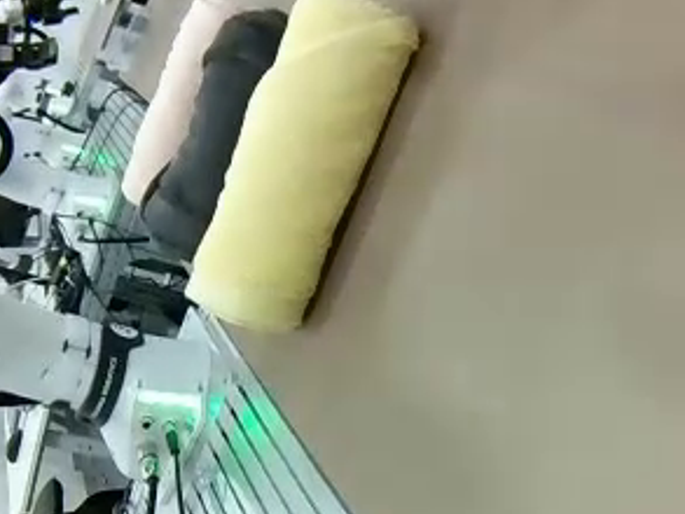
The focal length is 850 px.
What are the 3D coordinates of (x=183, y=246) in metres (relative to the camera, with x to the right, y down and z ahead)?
(-0.128, -0.010, 0.678)

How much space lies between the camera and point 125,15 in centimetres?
318.5

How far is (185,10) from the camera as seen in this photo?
7.092ft

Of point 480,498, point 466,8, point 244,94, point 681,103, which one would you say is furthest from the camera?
point 244,94

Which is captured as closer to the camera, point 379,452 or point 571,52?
point 571,52

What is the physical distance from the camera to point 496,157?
1.345ft

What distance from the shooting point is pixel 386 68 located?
0.498m

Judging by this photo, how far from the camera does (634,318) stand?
0.981 ft

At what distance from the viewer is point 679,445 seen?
0.263 metres

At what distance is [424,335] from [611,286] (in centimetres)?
12.4

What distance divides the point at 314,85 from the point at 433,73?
0.230 ft

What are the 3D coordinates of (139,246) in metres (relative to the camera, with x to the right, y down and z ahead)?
(-0.497, -0.033, 2.042)

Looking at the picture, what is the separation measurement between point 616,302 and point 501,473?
86 mm

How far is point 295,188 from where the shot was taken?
1.633 feet

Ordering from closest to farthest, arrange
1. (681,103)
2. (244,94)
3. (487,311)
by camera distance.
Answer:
(681,103), (487,311), (244,94)

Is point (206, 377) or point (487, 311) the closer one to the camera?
point (487, 311)

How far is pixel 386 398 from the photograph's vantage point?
0.430 meters

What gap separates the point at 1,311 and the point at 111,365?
0.157 meters

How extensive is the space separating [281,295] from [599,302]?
236mm

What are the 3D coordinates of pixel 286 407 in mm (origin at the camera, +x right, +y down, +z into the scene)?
(-36, 94, 525)

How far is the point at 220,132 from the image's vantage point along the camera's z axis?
656mm

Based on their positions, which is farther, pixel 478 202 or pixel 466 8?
pixel 466 8

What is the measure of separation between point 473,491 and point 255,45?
0.421m
